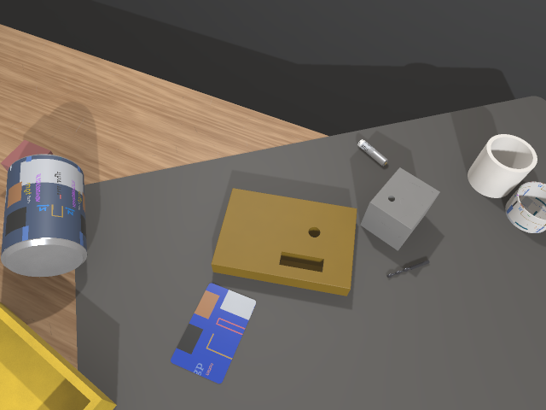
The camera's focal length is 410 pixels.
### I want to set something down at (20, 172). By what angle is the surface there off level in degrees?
16

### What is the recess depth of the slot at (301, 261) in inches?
0.8

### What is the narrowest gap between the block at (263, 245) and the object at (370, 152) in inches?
3.4

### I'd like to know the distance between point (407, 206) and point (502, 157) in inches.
6.8

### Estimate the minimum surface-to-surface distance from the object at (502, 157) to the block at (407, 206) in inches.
3.1

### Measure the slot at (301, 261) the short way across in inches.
0.6

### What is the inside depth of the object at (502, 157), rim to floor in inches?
2.0

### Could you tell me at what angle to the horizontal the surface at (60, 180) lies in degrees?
43

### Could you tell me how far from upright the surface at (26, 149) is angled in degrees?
90

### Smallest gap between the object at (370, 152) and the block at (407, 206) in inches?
1.5

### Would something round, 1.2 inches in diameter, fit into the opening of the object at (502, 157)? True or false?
true

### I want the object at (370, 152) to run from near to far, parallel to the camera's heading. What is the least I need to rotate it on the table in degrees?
42

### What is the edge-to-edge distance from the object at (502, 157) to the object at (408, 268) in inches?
4.9

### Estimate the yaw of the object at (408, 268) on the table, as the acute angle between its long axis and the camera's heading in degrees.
67

